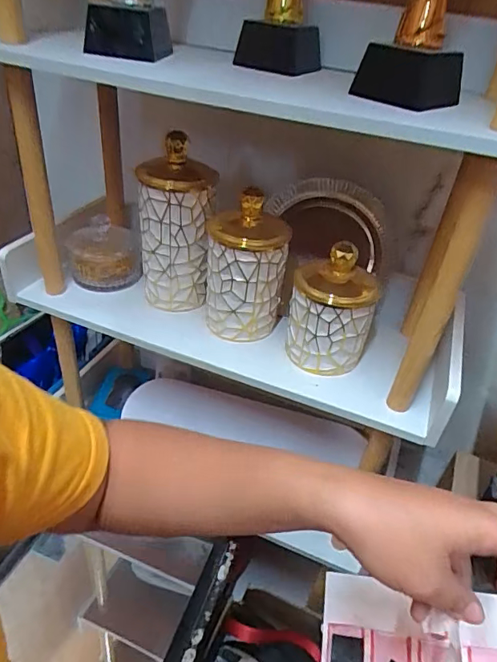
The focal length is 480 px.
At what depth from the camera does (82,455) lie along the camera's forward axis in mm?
326

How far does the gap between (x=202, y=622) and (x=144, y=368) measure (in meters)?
0.468

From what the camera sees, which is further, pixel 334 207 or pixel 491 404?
pixel 491 404

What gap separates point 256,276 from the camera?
586 millimetres

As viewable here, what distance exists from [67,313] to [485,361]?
68.2cm

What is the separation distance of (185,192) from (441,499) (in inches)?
17.80

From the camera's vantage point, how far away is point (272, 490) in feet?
0.969

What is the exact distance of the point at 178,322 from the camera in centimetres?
67.4

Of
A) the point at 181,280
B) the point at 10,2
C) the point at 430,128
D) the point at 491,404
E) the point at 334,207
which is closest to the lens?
the point at 430,128

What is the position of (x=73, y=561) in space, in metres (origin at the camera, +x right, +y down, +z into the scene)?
(-0.639, 0.840, 1.738)

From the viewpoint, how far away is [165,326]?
664 mm

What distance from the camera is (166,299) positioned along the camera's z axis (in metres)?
0.681

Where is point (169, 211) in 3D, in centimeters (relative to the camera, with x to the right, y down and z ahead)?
(-10.0, -15.1, 60.5)

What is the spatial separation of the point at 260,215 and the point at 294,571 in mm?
707

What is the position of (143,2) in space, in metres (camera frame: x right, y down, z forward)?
(-0.121, -0.382, 0.553)

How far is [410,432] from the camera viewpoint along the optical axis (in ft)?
1.783

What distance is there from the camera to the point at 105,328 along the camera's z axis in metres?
0.647

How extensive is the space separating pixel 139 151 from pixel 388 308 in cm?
45.8

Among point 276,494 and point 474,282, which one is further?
point 474,282

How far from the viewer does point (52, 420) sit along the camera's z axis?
11.94 inches

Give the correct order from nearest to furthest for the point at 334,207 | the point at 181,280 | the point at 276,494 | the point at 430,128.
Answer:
the point at 276,494
the point at 430,128
the point at 181,280
the point at 334,207

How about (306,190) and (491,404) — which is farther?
(491,404)

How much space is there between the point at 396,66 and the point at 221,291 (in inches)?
12.19
